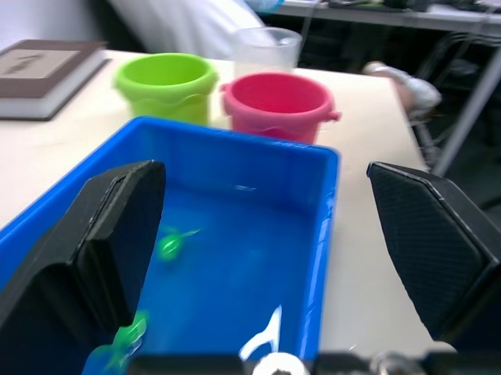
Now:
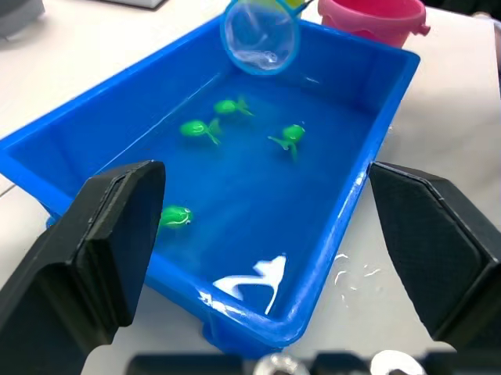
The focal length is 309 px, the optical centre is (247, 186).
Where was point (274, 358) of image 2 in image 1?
on the gripper
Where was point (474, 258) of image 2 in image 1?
on the gripper
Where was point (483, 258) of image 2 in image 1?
on the gripper
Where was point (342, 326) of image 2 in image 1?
out of view
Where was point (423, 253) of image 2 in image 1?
on the gripper
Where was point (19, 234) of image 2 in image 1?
out of view
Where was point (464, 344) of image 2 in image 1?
on the gripper
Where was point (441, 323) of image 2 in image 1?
on the gripper
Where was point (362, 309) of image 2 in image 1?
out of view
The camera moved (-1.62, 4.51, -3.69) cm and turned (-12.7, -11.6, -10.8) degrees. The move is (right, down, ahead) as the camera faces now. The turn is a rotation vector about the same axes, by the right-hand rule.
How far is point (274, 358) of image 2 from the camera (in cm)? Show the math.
Same point in image 1: it moves with the camera, so can't triangulate
Depth ≈ 5.3 cm
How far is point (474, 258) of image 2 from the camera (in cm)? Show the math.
Same point in image 1: it moves with the camera, so can't triangulate
Depth ≈ 5.7 cm
